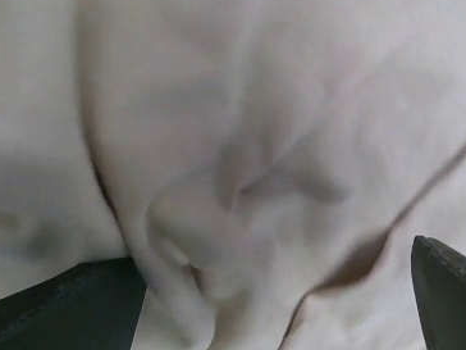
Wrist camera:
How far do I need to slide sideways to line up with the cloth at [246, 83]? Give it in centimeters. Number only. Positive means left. 0.7
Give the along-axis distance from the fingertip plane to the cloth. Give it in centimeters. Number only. 1.8
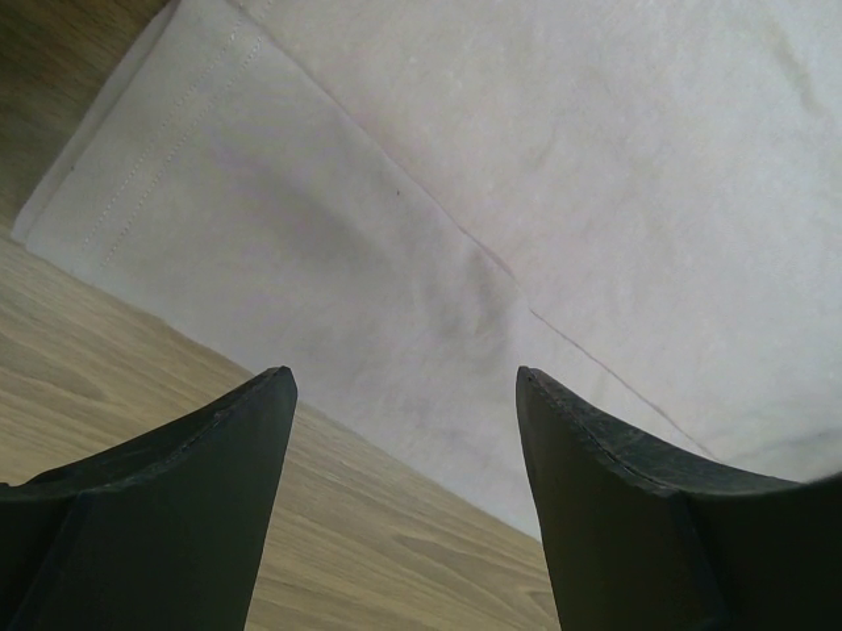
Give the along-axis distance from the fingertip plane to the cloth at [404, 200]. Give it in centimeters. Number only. 8.0
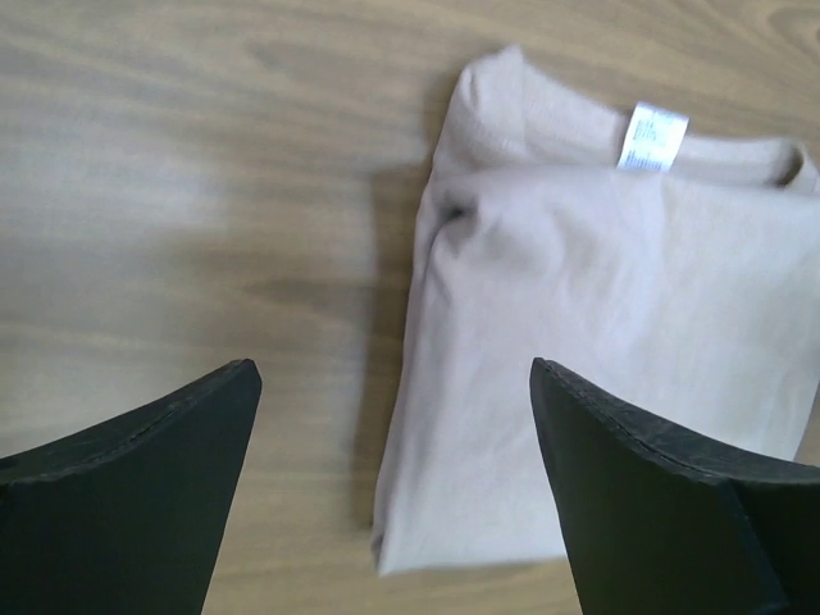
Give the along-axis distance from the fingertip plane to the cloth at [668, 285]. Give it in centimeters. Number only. 9.2
